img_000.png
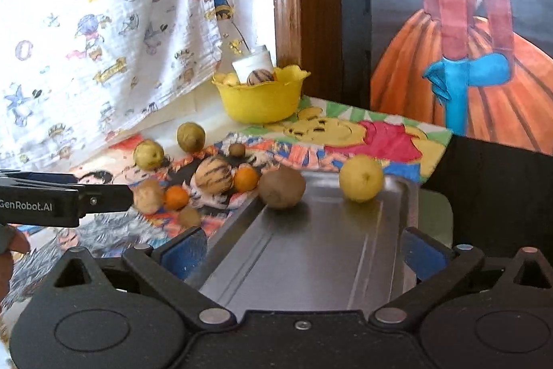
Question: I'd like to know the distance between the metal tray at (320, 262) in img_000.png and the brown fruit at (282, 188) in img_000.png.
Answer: 10.0cm

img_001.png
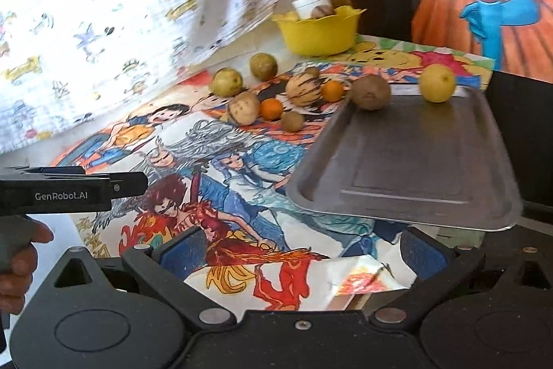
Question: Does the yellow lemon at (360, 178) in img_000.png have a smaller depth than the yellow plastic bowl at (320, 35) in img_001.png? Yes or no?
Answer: yes

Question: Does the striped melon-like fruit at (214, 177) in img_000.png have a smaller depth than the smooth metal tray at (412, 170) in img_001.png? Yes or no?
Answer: no

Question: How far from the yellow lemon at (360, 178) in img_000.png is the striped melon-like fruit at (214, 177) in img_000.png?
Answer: 18.3cm

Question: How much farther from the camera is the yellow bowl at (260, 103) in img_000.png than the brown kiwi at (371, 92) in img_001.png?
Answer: 20.6cm

